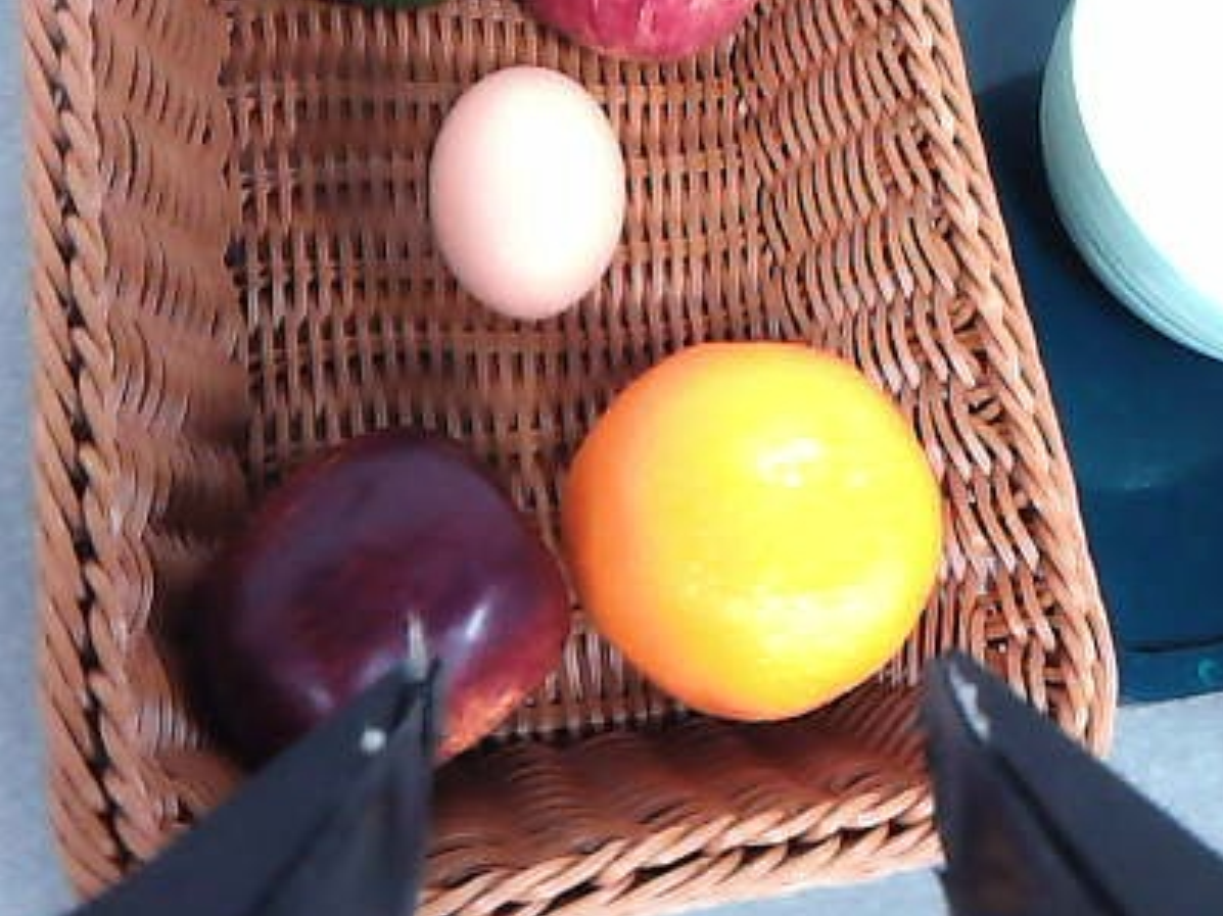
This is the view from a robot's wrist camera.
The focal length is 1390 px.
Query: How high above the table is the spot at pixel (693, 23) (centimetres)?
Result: 4.8 centimeters
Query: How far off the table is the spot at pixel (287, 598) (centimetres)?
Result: 6.8 centimeters
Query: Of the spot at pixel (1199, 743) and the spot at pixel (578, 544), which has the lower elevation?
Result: the spot at pixel (1199, 743)
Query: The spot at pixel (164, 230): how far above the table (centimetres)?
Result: 3.9 centimeters
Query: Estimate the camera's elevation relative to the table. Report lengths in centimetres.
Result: 31.7 centimeters
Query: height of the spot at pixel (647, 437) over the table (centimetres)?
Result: 6.4 centimeters
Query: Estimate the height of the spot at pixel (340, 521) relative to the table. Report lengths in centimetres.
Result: 7.0 centimeters
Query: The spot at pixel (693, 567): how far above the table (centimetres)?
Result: 6.8 centimeters
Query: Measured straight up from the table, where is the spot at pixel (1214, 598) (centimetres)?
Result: 0.0 centimeters
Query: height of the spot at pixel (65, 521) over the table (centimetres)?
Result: 6.5 centimeters
